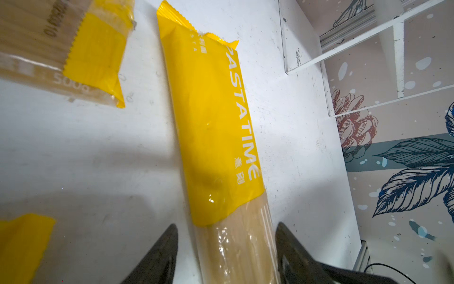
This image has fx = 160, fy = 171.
* **left-right and up-down from the gripper's centerline to the yellow pack at (221, 165):** Left: 0.002 meters / up: 0.014 meters.
